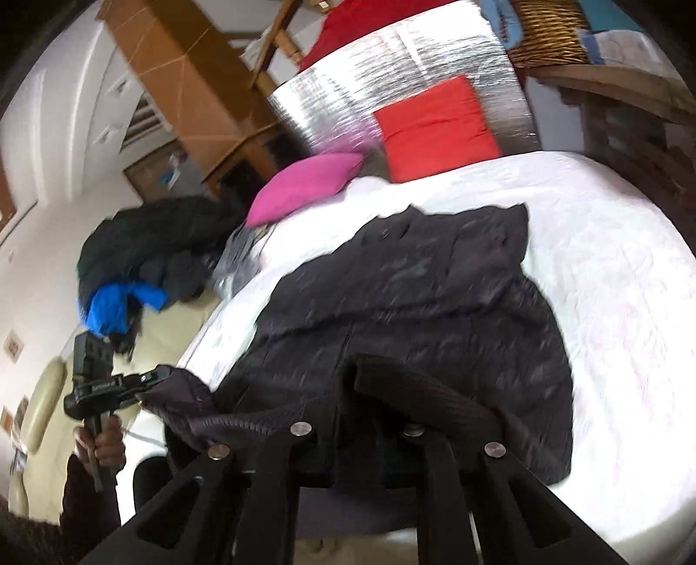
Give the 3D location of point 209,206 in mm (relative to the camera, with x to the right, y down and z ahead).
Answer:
(-573, -393, 903)

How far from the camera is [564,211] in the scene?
0.330 m

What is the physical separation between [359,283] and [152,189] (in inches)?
199.74

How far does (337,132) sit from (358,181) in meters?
0.398

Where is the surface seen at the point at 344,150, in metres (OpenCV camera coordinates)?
(-0.036, -0.698, 1.062)

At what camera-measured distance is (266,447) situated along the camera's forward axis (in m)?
0.068

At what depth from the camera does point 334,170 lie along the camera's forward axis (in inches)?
31.92

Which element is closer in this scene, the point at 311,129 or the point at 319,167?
the point at 319,167

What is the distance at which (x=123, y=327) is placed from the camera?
653mm

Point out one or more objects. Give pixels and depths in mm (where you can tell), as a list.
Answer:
- black padded jacket [413, 296]: 338 mm
- white bed [609, 304]

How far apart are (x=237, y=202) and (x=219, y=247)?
0.245 metres

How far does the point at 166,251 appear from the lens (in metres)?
0.757

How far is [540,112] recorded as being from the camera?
1.953 feet

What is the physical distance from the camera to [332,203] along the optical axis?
2.575ft

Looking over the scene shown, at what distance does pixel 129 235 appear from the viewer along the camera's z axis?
683 millimetres

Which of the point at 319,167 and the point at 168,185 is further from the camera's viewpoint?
the point at 168,185

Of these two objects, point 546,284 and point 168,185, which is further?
point 168,185

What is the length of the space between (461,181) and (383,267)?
393 mm
